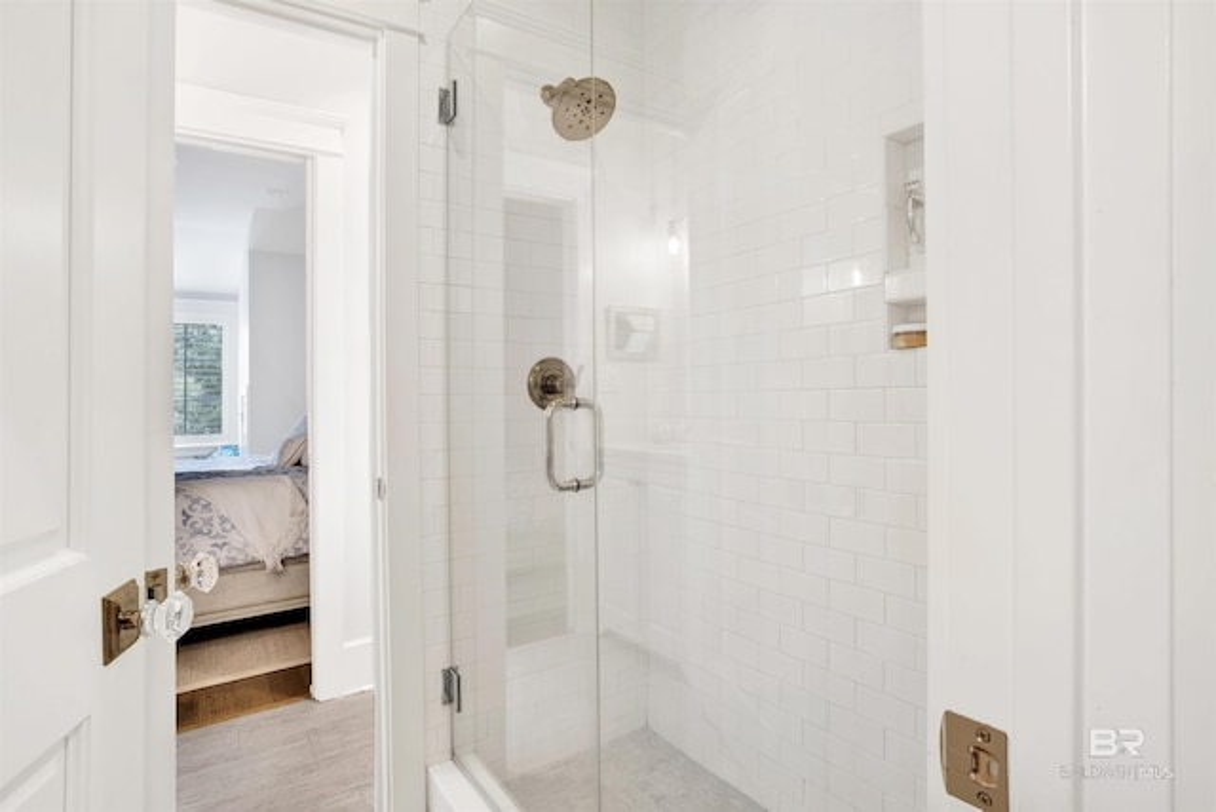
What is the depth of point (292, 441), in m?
3.88
